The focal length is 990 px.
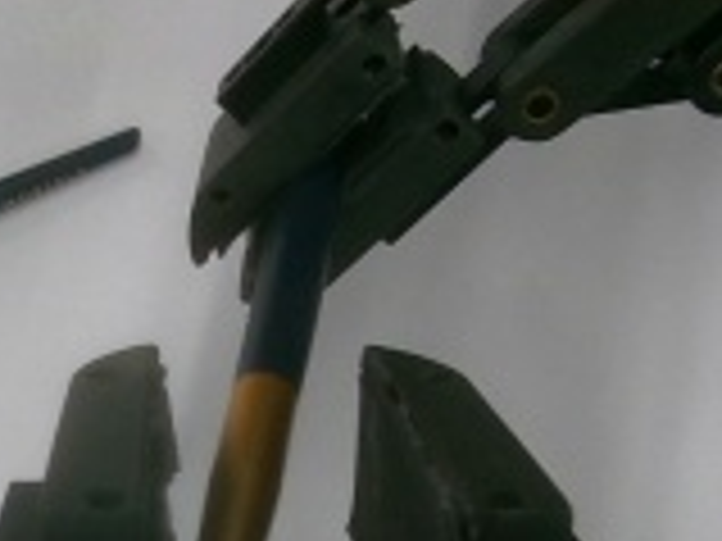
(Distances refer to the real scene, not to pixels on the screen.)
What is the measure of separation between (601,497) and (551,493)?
166 mm

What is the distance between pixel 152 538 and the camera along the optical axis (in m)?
0.07

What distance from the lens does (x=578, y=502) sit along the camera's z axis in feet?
0.77

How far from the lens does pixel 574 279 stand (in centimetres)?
25.2

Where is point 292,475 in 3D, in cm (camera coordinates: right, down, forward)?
(-1.5, 4.4, 21.0)

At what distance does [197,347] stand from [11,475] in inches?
1.90

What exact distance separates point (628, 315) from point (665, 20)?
5.40 inches

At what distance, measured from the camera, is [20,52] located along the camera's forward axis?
0.706ft

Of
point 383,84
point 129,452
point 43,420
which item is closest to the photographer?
point 129,452

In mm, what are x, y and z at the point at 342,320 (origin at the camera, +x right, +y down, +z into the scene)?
(-5, 11, 225)

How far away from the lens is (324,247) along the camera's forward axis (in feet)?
0.42

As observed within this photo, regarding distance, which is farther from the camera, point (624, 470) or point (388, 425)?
point (624, 470)

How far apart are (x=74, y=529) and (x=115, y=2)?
182 mm

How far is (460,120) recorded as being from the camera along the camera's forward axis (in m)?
0.13

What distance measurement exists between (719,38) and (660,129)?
15.0cm

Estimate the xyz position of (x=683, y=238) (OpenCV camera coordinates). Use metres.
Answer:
(0.078, -0.007, 0.268)

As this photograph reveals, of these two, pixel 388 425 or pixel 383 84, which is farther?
pixel 383 84

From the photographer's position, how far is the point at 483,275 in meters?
0.24

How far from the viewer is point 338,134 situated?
132mm

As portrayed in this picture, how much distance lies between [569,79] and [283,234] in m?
0.04

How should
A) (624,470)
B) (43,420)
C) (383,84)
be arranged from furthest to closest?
(624,470) → (43,420) → (383,84)

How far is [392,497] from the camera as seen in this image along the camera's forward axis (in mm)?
95

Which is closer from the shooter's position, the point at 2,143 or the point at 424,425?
the point at 424,425
